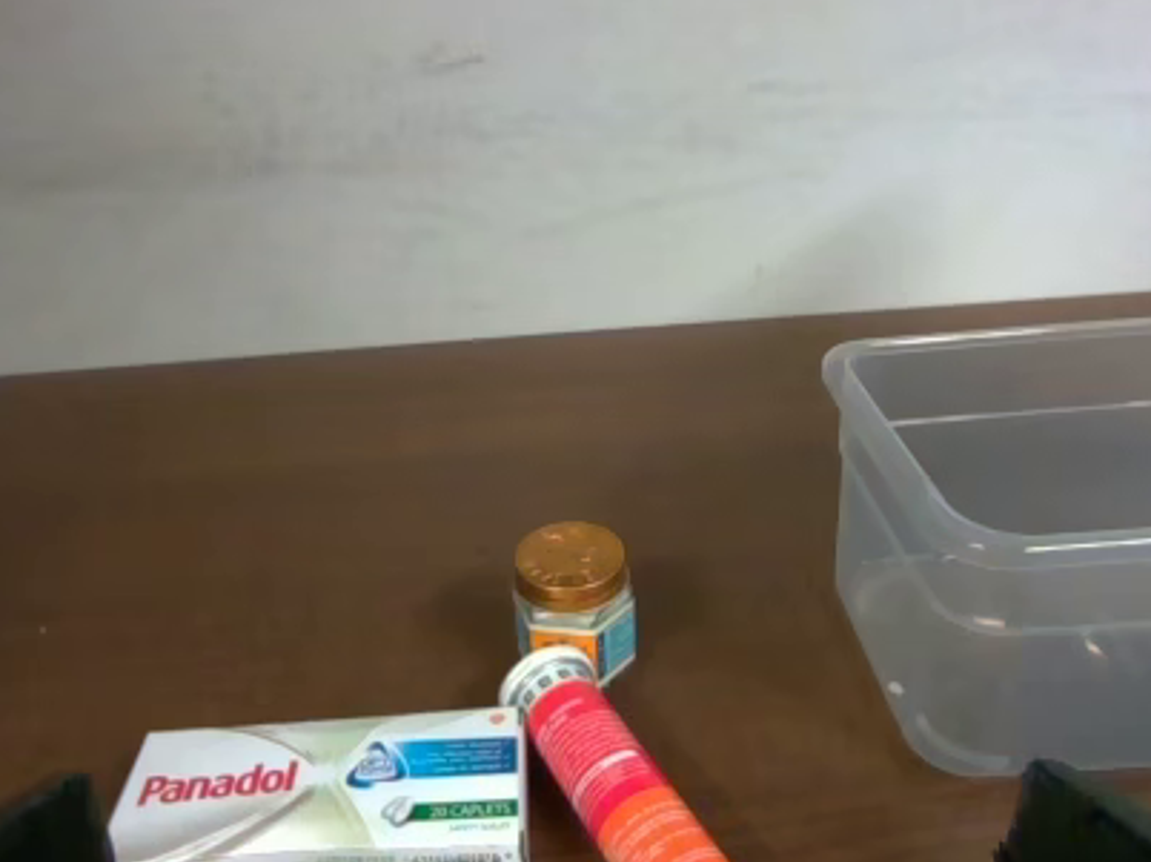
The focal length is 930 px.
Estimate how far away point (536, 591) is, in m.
0.321
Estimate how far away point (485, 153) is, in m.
0.566
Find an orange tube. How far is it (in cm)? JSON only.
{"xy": [574, 717], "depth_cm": 28.7}
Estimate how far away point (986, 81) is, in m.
0.554
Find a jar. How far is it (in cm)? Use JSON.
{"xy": [574, 597], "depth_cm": 31.6}
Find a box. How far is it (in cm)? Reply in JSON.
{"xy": [345, 811], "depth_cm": 26.5}
